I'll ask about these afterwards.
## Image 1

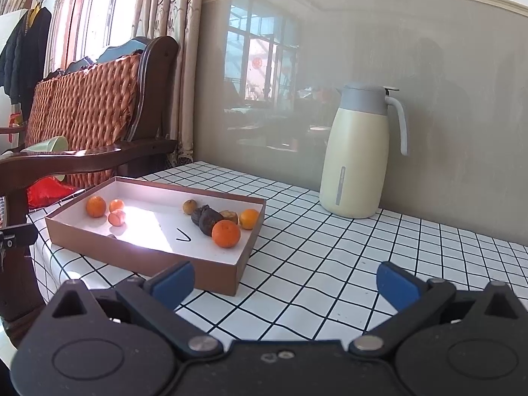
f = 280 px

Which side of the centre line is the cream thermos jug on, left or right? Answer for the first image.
right

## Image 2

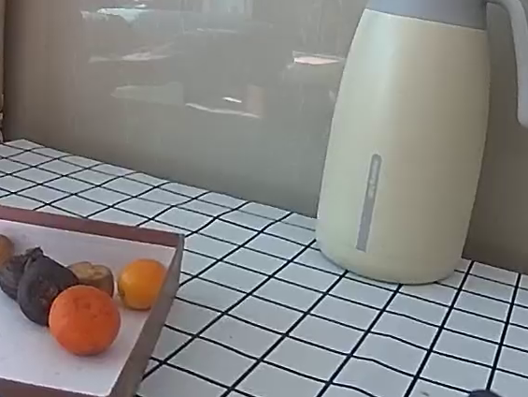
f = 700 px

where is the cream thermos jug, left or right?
right

